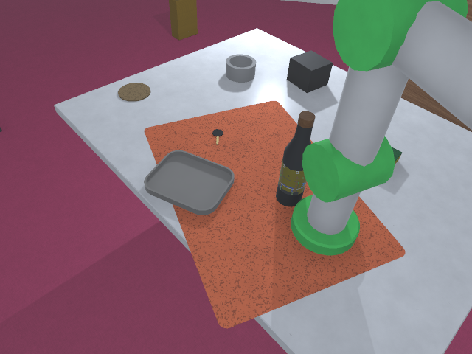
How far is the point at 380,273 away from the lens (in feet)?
2.31

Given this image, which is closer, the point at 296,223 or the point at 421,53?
the point at 421,53

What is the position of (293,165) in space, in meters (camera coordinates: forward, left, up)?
(0.719, -0.115, 0.023)

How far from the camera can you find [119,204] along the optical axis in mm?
1686

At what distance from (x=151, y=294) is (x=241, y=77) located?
34.83 inches

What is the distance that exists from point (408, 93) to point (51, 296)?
1722mm

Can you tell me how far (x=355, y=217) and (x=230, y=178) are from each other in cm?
29.6

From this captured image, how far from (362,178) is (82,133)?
0.73 m

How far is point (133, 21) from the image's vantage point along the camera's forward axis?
3.08m

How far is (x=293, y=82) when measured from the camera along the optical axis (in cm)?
116.8

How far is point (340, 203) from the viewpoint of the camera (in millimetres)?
648

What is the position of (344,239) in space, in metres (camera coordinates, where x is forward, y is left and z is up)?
(0.712, -0.217, -0.124)

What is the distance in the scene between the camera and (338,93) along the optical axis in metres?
1.15

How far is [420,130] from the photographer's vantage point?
1.03 m

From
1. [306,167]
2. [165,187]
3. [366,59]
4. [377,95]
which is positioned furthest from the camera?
[165,187]

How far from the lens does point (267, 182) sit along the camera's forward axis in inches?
33.82

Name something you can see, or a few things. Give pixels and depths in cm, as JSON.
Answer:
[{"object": "box", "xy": [309, 71], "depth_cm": 108.8}, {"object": "coaster", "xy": [134, 91], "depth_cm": 109.5}]

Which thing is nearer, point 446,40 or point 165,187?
point 446,40
